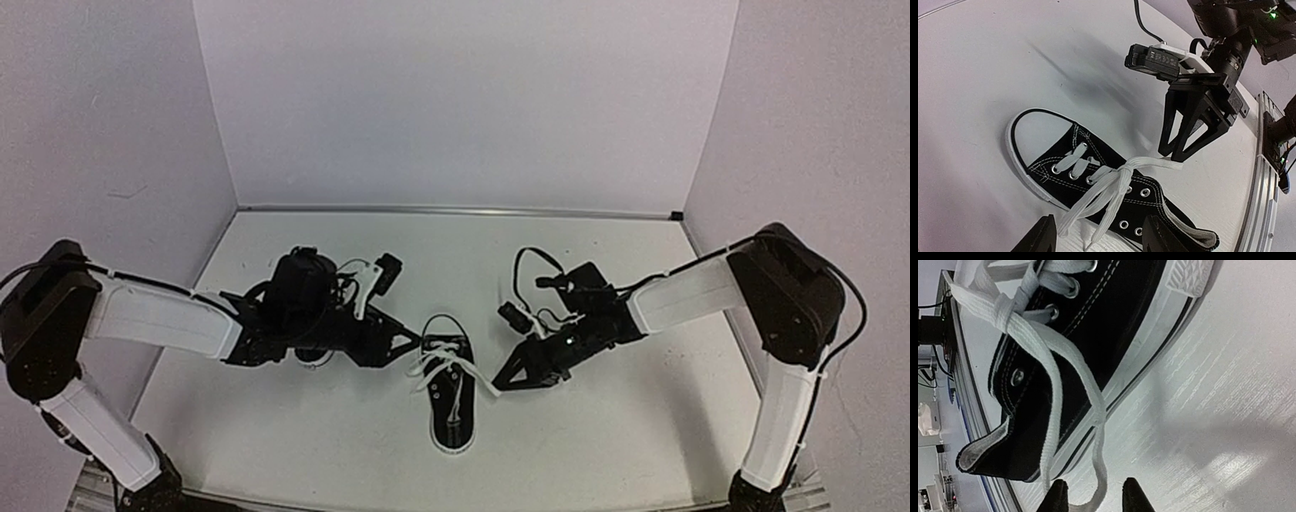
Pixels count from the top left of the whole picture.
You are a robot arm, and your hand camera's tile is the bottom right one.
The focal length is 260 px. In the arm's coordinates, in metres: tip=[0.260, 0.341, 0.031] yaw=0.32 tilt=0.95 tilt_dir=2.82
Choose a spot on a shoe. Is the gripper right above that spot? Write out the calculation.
Shoe: pixel (1109, 291)
Going straight down, the gripper lands at: (1153, 464)
Error right in the image ≈ 0.001 m
Error up in the image ≈ 0.077 m
Image right, in the arm's axes = (cos(yaw), sin(yaw)) = (cos(0.32), sin(0.32)) = (0.949, 0.315)
Image up, in the arm's axes = (-sin(yaw), cos(yaw)) = (-0.315, 0.949)
Move = error right × image right + error up × image up = 0.001 × (0.949, 0.315) + 0.077 × (-0.315, 0.949) = (-0.023, 0.073) m
New position = tip + move = (0.260, 0.341) + (-0.023, 0.073) = (0.237, 0.414) m
Length of the move = √((-0.023)² + 0.073²) = 0.077 m
Lined up (within 0.02 m)? 0.077 ≥ 0.02, so no
